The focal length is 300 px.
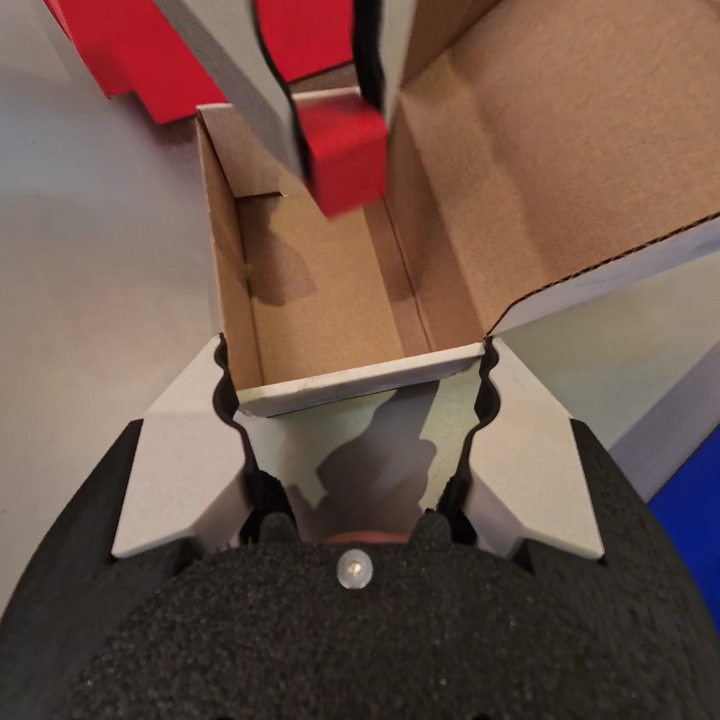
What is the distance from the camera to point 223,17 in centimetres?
6.6

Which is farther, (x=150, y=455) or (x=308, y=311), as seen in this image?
(x=308, y=311)

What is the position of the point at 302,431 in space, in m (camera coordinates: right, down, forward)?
(-0.031, 0.038, 0.163)

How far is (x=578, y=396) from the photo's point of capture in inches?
7.05

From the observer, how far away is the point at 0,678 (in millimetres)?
42

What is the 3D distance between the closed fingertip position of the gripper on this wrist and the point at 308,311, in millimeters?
43

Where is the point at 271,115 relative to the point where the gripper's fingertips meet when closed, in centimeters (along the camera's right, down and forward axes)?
(-2.4, -5.3, -6.8)

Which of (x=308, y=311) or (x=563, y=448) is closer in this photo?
(x=563, y=448)

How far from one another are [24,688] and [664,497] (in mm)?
240

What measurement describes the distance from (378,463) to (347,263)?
0.397ft

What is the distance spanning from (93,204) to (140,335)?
100 millimetres

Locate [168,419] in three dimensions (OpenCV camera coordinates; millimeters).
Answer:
(-53, 16, 84)

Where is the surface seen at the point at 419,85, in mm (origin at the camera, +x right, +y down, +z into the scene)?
(30, -140, 154)

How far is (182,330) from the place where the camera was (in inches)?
6.85

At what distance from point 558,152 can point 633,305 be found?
0.472ft

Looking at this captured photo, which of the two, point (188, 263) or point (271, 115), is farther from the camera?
point (188, 263)

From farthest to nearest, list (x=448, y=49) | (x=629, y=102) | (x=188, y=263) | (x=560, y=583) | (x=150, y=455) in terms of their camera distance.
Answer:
(x=188, y=263) → (x=448, y=49) → (x=629, y=102) → (x=150, y=455) → (x=560, y=583)

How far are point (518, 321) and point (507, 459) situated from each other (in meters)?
0.067

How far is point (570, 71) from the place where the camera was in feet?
0.366

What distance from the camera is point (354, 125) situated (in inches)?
3.58

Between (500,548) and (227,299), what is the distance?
0.135m

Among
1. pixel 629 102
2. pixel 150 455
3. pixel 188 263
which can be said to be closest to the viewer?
pixel 150 455

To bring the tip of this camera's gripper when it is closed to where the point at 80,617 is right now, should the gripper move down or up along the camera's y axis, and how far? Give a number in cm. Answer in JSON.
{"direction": "down", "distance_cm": 5.6}

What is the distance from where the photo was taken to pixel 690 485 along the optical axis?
154 millimetres

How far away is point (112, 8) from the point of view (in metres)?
0.153

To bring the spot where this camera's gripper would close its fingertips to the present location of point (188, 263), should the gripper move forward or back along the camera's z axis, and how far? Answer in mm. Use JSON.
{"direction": "forward", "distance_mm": 34}

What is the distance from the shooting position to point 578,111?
109 millimetres
